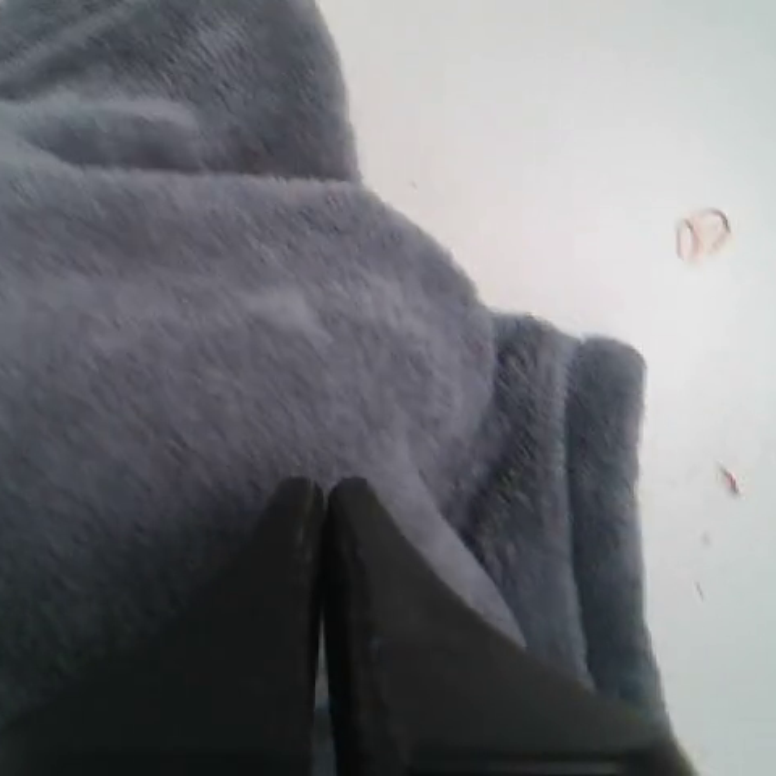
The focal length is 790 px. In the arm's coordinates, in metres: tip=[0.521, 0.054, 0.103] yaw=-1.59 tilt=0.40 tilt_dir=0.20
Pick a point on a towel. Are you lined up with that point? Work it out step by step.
Towel: at (122, 356)
Going straight down, the gripper lands at: (347, 485)
Gap right in the picture ≈ -0.039 m
Gap up in the picture ≈ 0.033 m
Picture right, in the arm's axes = (cos(yaw), sin(yaw)) = (cos(-1.59), sin(-1.59)) = (-0.019, -1.000)
Picture up, in the arm's axes = (-sin(yaw), cos(yaw)) = (1.000, -0.019)
Move = gap right × picture right + gap up × picture up = -0.039 × (-0.019, -1.000) + 0.033 × (1.000, -0.019) = (0.034, 0.038) m
Target = tip + move = (0.521, 0.054) + (0.034, 0.038) = (0.555, 0.092) m
Distance to move = √(0.034² + 0.038²) = 0.051 m
Lined up (within 0.02 m)? 0.051 ≥ 0.02, so no
